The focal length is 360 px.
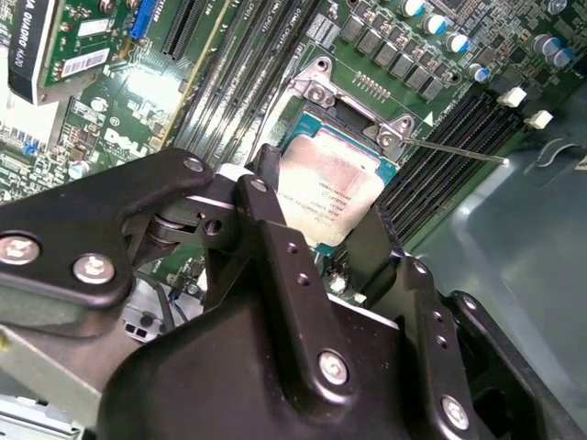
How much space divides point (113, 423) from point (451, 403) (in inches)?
2.37

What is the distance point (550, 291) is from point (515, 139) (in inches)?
3.57

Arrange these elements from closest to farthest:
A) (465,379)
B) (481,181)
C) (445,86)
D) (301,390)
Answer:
1. (301,390)
2. (465,379)
3. (445,86)
4. (481,181)

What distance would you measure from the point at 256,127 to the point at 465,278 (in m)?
0.144

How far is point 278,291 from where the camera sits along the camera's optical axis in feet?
0.245

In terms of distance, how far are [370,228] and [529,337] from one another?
0.084 metres

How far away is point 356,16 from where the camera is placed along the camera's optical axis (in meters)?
0.174

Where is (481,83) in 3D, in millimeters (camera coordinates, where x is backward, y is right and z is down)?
(-188, 99, -70)

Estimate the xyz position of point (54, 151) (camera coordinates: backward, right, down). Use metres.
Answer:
(-0.217, -0.143, -0.039)

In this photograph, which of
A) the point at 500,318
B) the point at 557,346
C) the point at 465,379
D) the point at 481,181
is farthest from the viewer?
the point at 481,181

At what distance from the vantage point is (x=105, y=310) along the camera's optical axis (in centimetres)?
6.0

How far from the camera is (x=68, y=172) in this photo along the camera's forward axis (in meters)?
0.224

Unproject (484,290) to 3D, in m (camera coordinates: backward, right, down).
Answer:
(-0.186, 0.099, 0.038)

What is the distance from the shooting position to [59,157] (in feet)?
0.718

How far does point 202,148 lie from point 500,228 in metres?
0.173

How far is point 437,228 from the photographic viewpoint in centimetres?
23.7

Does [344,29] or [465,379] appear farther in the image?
[344,29]

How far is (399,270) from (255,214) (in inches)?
2.22

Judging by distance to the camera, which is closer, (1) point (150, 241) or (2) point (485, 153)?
(1) point (150, 241)

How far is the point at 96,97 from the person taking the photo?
19.9cm

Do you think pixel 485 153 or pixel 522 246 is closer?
pixel 522 246

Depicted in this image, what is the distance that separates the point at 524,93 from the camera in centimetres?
17.3

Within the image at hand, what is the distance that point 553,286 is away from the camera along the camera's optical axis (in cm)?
15.7
